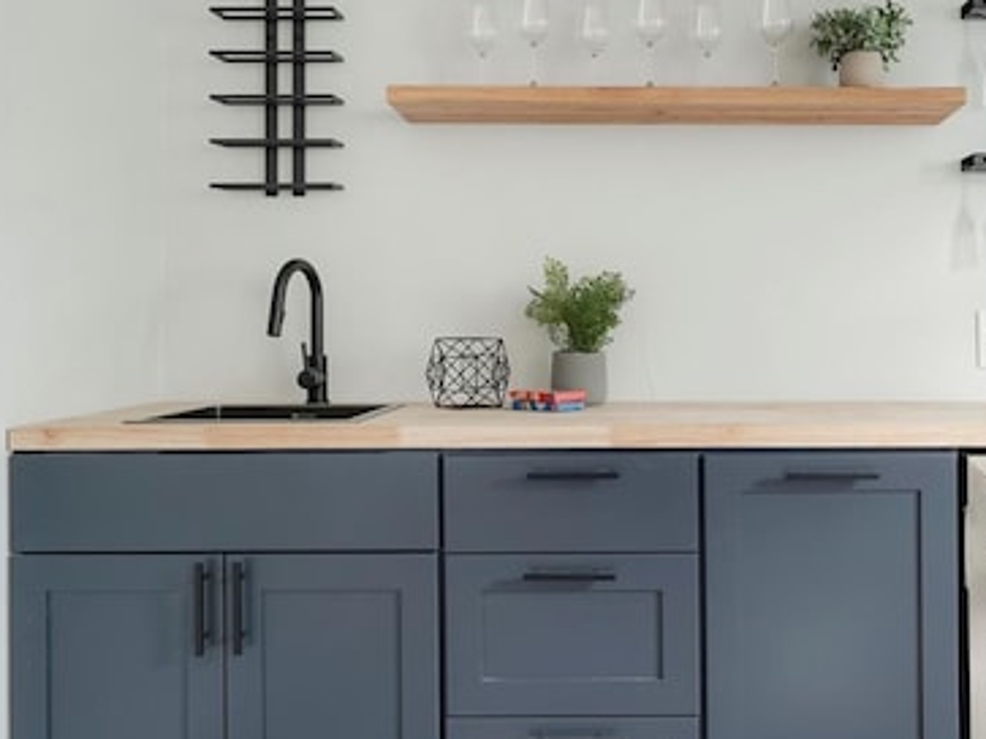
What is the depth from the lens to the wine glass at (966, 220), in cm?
276.2
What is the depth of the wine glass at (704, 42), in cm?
255.1
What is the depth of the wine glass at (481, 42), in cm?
256.6
